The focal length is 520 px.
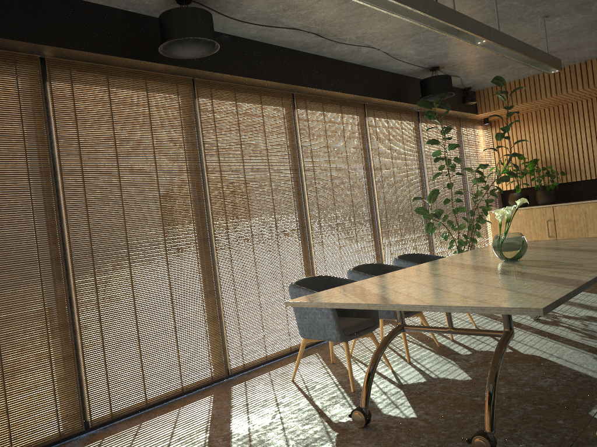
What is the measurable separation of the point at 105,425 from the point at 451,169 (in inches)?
240

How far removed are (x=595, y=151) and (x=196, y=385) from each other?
26.5 feet

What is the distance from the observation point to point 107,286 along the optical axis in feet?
14.4

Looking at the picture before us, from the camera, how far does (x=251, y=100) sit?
18.9 ft

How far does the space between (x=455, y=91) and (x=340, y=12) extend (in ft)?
14.6

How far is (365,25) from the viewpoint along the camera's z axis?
550 centimetres

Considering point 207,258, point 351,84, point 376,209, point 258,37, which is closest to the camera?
point 207,258

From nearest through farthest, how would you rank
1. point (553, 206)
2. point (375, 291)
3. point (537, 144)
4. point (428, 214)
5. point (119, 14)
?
point (375, 291)
point (119, 14)
point (428, 214)
point (553, 206)
point (537, 144)

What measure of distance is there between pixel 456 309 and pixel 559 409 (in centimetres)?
141

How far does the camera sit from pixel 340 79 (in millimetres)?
6576

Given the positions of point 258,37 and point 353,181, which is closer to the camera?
point 258,37

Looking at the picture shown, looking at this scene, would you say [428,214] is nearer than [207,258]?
No

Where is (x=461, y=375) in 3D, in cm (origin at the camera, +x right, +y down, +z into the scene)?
(142, 132, 451)

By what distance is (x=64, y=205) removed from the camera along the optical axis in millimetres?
4187

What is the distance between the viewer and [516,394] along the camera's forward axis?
3.92m

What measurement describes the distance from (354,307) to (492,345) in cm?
264

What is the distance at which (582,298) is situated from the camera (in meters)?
7.03

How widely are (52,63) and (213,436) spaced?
127 inches

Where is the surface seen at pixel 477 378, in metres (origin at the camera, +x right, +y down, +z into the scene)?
(1.51, 1.31, 4.37)

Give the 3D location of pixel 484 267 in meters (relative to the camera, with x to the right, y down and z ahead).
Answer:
(1.57, 0.37, 4.36)

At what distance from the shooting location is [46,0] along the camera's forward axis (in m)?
3.99

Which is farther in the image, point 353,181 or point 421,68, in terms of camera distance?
point 421,68

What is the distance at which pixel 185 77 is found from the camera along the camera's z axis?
5153mm
